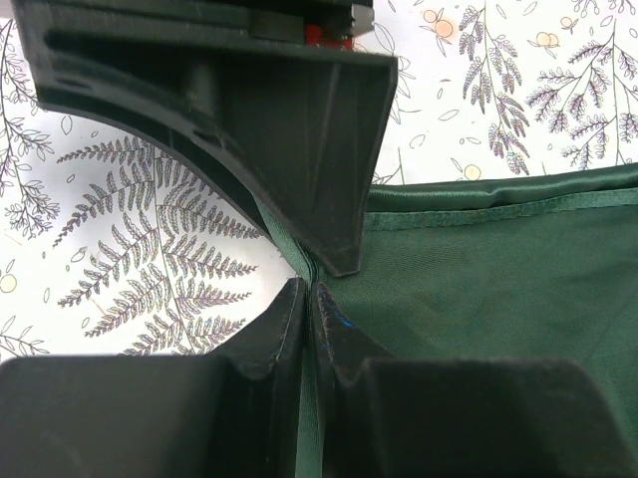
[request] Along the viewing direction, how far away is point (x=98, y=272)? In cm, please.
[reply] 18.4 cm
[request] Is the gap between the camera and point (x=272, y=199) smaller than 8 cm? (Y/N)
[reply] N
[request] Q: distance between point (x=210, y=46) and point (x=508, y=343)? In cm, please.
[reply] 17.6 cm
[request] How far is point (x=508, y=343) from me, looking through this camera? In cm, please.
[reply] 18.4 cm
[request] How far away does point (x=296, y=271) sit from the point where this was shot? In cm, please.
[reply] 18.6 cm
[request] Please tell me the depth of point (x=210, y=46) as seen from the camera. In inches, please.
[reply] 3.7 in
